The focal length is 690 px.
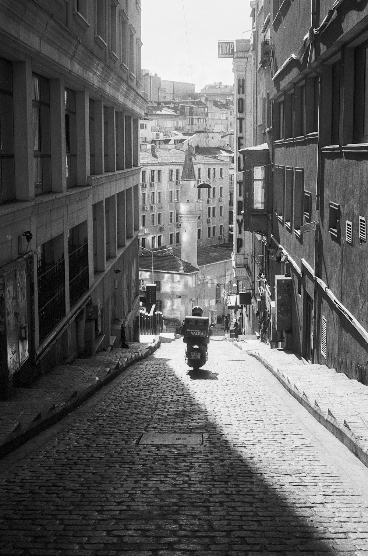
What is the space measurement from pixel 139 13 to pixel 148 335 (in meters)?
15.4

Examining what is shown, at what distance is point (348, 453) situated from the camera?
772cm

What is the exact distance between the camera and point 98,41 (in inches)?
711

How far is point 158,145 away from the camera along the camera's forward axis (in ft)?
250

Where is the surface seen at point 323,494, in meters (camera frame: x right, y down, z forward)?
(1.25, 1.95, 6.17)

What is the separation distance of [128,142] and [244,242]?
15439 mm

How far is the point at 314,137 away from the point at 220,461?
971 centimetres

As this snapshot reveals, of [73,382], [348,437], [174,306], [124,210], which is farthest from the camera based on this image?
[174,306]

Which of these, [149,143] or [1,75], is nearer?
[1,75]

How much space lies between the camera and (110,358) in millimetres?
18062

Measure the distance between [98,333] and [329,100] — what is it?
9.03m

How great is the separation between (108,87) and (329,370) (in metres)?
10.4

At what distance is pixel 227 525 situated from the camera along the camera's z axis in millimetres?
5387

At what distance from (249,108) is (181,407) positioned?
32481 mm

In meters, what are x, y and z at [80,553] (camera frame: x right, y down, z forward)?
(-0.73, 1.93, 4.82)

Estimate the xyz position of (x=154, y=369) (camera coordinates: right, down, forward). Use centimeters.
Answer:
(-76, 237, 1783)

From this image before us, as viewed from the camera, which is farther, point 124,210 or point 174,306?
point 174,306

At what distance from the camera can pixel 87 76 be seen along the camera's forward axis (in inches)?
620

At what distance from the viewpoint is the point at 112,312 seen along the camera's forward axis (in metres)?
23.9

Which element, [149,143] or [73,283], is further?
[149,143]

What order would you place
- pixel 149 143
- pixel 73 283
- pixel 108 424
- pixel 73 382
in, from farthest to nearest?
pixel 149 143 > pixel 73 283 > pixel 73 382 > pixel 108 424

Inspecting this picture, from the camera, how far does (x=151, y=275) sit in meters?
56.2

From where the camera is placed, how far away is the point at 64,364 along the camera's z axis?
14859 mm
